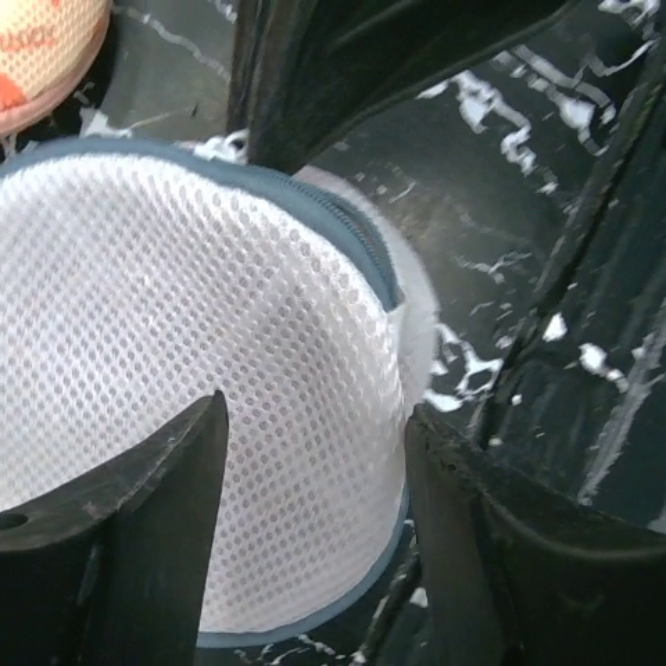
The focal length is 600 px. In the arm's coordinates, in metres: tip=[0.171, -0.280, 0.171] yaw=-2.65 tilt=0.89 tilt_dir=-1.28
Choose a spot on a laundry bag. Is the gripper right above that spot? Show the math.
Laundry bag: pixel (161, 274)
Spot straight below the gripper: (312, 414)
Offset right in the image ≈ -0.037 m
Offset up in the image ≈ 0.035 m
Image right, in the arm's axes = (cos(yaw), sin(yaw)) = (cos(-2.65), sin(-2.65)) = (-0.882, -0.472)
Image up, in the arm's axes = (-sin(yaw), cos(yaw)) = (0.472, -0.882)
Move = offset right * image right + offset up * image up = -0.037 * (-0.882, -0.472) + 0.035 * (0.472, -0.882) = (0.049, -0.013) m
Goal = tip + move = (0.171, -0.280) + (0.049, -0.013) = (0.220, -0.293) m
Distance to move = sqrt(0.049^2 + (-0.013)^2) = 0.051 m
Lined up (within 0.02 m)? 0.051 >= 0.02, so no
